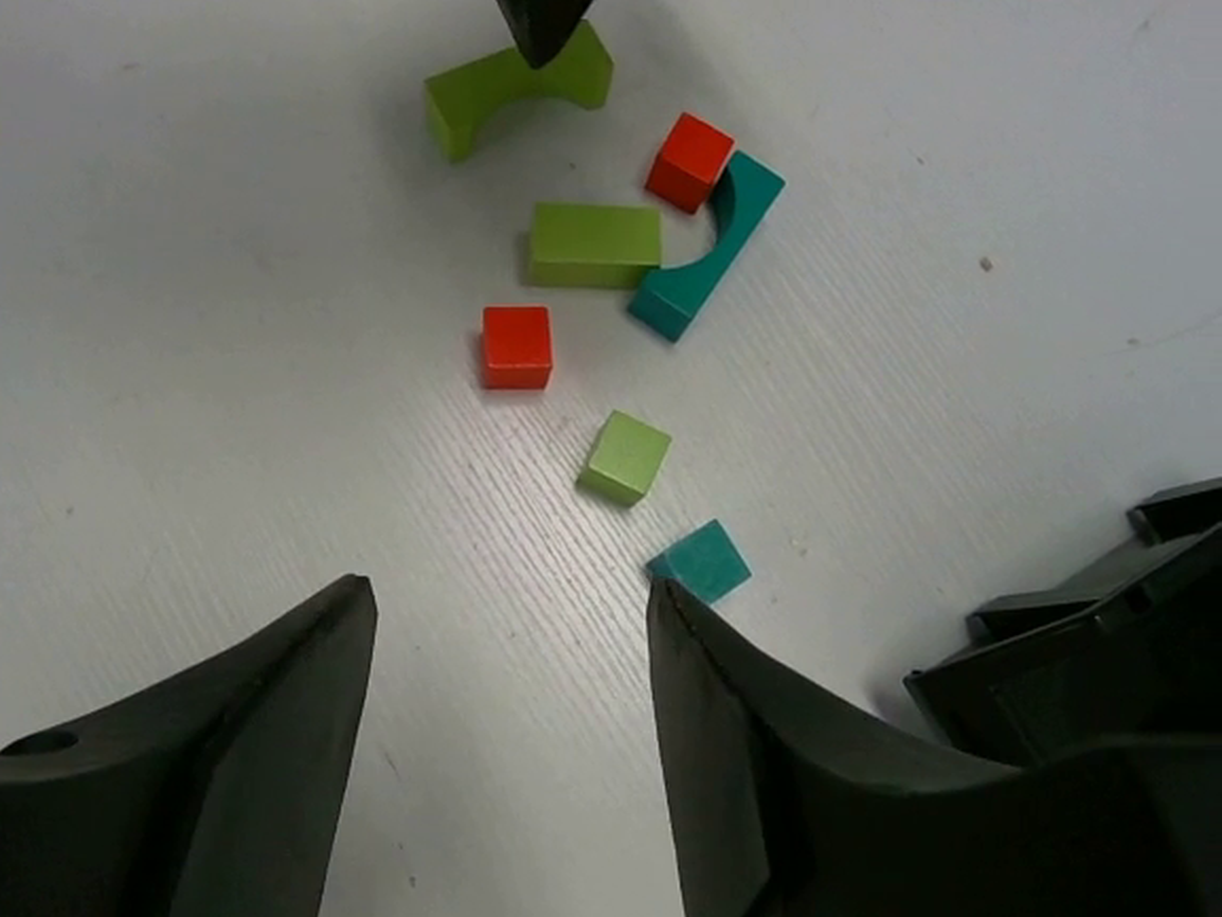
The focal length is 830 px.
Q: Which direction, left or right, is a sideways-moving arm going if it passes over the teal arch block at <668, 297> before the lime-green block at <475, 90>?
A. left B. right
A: A
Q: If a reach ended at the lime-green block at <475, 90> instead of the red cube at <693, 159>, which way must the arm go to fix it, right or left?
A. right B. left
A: A
